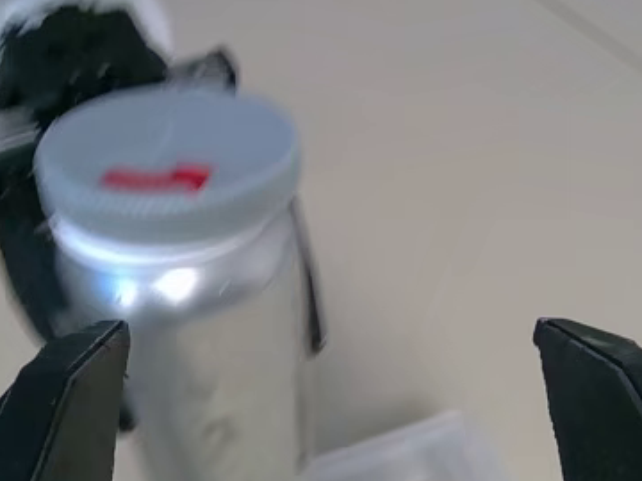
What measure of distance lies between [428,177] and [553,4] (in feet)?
1.10

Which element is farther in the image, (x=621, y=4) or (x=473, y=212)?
(x=621, y=4)

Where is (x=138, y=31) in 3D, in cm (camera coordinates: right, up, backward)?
(-4.8, 5.4, -18.4)

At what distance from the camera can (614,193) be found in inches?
19.47

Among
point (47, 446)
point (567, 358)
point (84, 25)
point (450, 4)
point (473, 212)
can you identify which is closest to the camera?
point (47, 446)

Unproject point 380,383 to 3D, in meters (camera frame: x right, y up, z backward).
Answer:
(0.031, -0.076, -0.367)

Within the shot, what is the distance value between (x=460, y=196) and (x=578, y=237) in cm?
8.1

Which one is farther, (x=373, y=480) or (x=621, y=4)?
(x=621, y=4)

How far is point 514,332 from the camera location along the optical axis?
39.7 centimetres

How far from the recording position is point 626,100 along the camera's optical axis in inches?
23.15

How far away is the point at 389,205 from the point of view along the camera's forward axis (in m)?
0.48

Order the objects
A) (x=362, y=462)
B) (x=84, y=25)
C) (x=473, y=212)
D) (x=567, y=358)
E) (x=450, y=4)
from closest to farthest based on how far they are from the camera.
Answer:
(x=567, y=358)
(x=84, y=25)
(x=362, y=462)
(x=473, y=212)
(x=450, y=4)

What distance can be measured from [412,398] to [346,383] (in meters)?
0.04

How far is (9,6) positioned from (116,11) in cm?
2.7

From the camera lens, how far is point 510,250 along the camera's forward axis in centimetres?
44.7

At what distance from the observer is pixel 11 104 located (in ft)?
0.58

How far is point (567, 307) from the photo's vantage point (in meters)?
0.41

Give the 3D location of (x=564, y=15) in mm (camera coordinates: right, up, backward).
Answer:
(235, 218, -713)

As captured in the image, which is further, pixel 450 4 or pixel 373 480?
pixel 450 4

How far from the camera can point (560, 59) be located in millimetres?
641

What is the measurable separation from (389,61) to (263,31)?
0.432 feet

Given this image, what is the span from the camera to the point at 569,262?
440mm

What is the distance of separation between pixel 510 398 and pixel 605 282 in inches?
4.46
